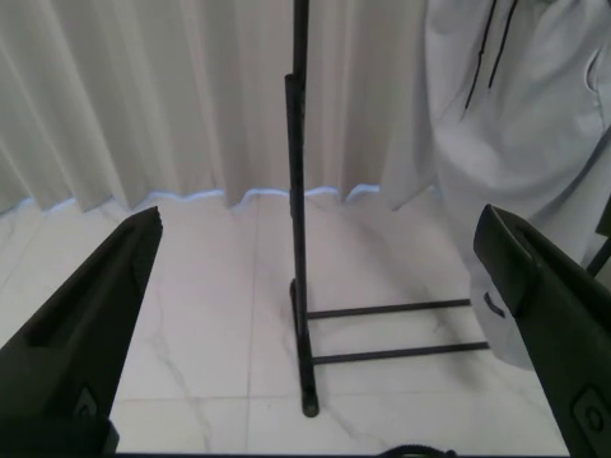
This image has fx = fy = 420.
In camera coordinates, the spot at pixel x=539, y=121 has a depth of 2.1 ft.
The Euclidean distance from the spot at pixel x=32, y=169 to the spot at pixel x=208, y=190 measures 2.1 ft.
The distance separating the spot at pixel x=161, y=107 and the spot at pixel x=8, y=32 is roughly 1.5 ft.
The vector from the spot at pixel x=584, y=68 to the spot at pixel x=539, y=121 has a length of 0.3 ft.
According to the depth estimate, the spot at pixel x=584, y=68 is 1.9 ft from the camera.
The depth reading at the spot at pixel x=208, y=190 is 5.3 ft.
